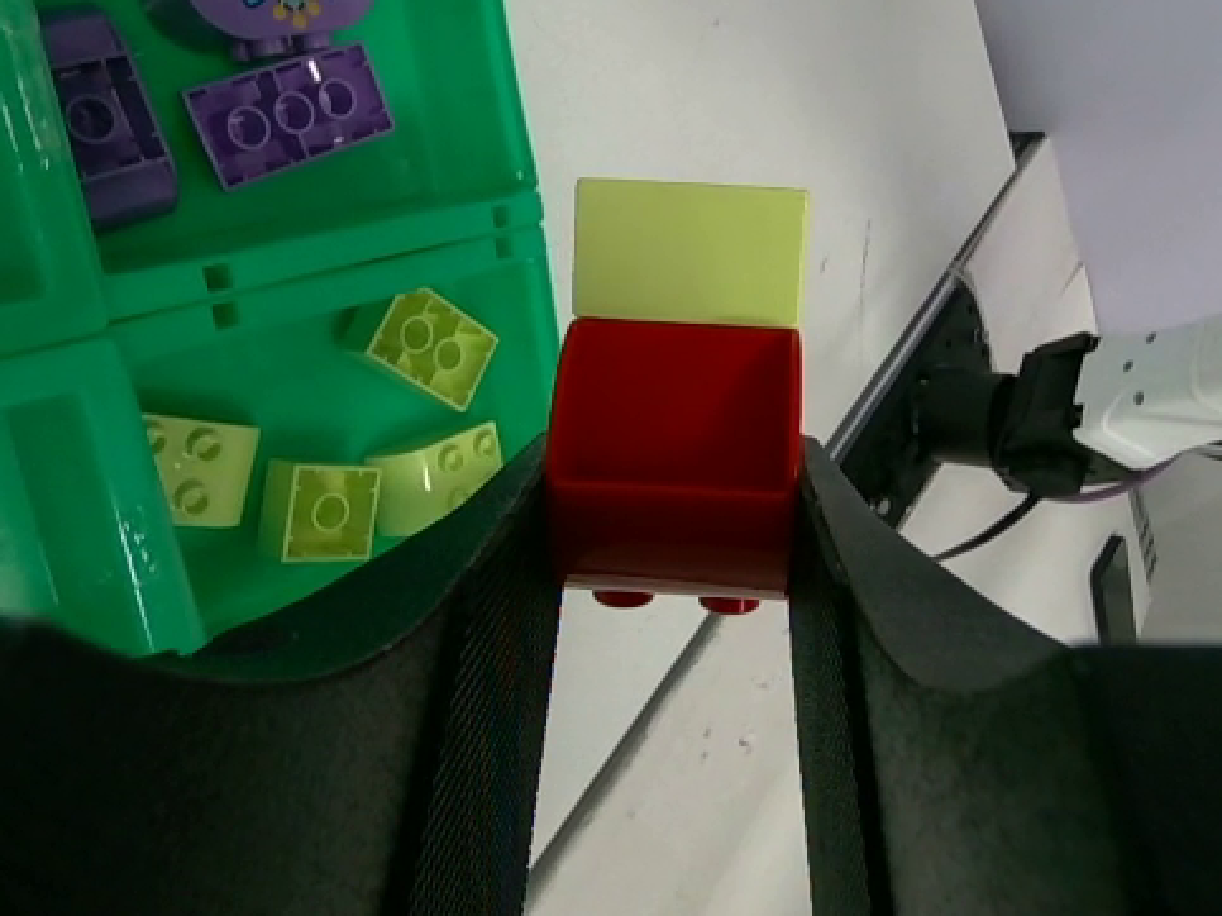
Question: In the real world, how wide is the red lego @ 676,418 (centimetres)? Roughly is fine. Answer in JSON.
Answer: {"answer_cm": 3}

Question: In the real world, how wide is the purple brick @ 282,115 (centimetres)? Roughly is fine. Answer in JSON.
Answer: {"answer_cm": 3}

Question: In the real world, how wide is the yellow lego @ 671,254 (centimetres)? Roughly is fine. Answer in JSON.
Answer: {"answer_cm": 2}

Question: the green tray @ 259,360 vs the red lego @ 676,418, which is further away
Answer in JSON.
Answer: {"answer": "green tray"}

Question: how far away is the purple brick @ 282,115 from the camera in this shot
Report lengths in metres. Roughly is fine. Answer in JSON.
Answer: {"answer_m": 0.31}

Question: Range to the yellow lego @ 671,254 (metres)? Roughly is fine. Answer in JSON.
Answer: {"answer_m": 0.13}

